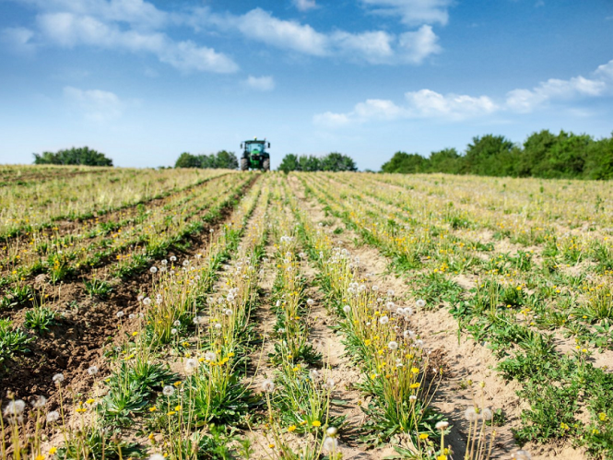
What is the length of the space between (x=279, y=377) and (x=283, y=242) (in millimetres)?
4781

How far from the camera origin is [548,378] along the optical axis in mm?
3405

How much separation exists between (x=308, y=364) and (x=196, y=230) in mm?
6960

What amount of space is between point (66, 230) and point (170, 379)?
24.9ft

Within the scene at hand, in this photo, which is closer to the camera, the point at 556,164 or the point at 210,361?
the point at 210,361

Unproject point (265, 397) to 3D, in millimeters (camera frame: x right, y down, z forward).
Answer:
(-382, 1538, 3230)

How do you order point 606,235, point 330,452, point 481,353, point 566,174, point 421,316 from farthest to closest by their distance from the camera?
point 566,174 > point 606,235 > point 421,316 > point 481,353 > point 330,452

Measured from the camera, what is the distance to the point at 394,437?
9.23ft

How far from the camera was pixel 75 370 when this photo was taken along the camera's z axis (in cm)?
372

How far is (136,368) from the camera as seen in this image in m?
3.42

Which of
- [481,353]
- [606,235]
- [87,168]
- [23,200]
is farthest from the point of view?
[87,168]

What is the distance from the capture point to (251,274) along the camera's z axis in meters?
6.05

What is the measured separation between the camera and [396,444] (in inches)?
108

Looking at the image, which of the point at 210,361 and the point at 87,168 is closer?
the point at 210,361

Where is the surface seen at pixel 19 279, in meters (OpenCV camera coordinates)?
(-4.39, 0.76, 5.29)

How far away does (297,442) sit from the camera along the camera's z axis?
2.76m

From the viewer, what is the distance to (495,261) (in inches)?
252

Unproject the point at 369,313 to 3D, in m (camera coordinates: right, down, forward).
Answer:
(0.75, 1.01, 4.28)

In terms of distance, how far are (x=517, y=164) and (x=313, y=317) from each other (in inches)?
2092

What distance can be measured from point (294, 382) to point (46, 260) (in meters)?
5.32

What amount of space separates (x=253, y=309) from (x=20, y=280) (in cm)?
352

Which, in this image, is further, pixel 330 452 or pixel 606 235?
pixel 606 235

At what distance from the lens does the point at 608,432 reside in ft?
8.82
